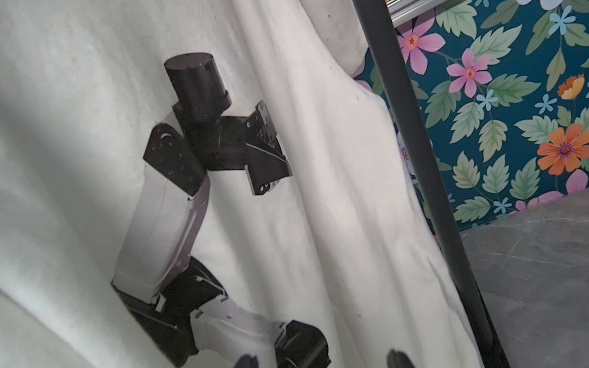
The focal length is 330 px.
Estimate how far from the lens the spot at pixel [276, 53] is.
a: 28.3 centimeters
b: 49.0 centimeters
a
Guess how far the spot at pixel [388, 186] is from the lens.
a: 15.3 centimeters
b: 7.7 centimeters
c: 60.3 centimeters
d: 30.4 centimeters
d
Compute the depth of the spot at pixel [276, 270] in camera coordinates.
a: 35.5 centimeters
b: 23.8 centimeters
b
